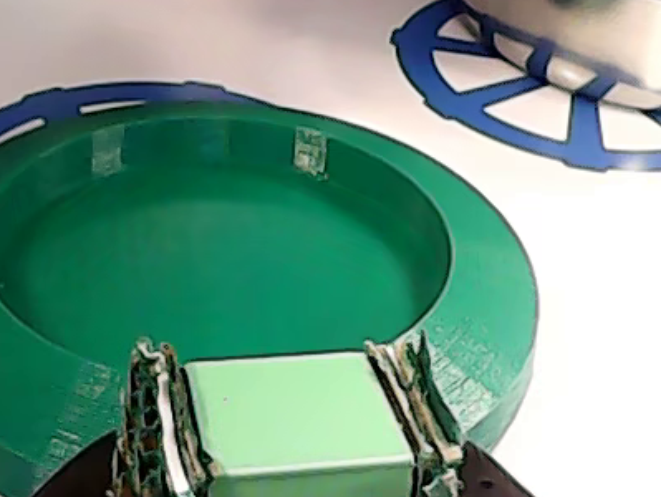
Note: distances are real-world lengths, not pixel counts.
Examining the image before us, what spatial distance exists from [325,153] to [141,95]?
72 mm

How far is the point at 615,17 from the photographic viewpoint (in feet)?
1.00

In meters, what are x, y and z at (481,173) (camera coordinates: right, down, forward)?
(0.040, -0.020, 0.287)

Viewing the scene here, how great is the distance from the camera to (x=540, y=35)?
0.32 metres

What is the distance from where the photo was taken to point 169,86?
1.020 ft

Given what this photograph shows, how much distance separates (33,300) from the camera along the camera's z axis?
222mm

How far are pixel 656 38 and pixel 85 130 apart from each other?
16.1cm

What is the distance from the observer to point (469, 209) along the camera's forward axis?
23.7 centimetres

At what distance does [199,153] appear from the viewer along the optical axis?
26.4 centimetres

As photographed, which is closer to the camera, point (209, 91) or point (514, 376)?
point (514, 376)

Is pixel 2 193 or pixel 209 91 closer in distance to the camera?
pixel 2 193

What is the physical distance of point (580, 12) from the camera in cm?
30.9

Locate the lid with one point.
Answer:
(211, 280)

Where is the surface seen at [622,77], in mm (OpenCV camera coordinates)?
(85, -50, 315)

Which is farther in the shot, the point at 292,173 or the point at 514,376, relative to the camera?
the point at 292,173

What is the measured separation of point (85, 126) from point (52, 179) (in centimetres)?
1.7

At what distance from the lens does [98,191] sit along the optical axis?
0.25 m

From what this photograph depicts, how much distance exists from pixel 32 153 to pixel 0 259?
2.9 centimetres
